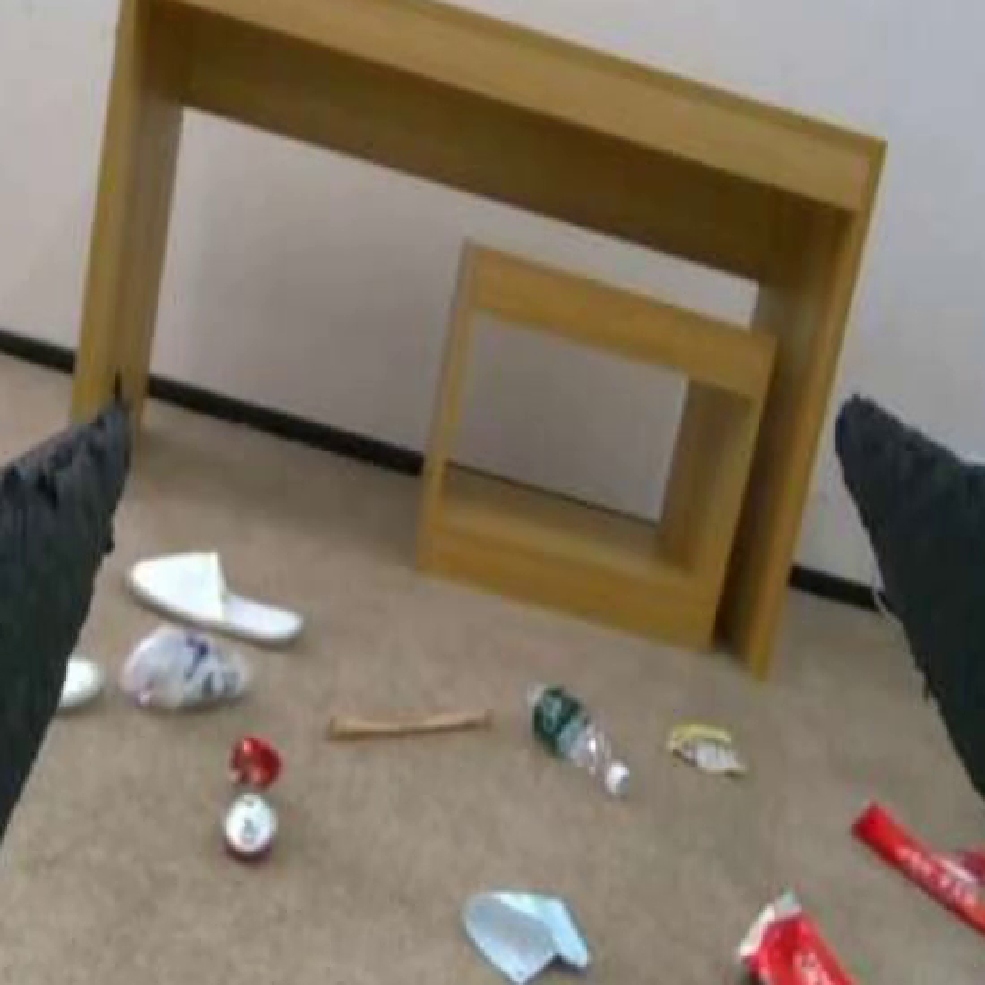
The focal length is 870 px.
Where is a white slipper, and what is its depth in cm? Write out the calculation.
Pixel: (179, 586)
Opposite edges: (135, 564), (302, 625)
Size in the image = sqrt((302 - 135)**2 + (625 - 564)**2) = 178 px
Real size ~ 24.0 cm
Depth = focal length * real size / size in the image = 870 * 24.0 / 178 = 117.3 cm
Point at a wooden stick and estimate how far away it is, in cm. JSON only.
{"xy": [346, 729], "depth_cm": 103.7}
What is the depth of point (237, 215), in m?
2.07
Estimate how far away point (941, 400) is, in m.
2.12
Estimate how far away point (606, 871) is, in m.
0.95
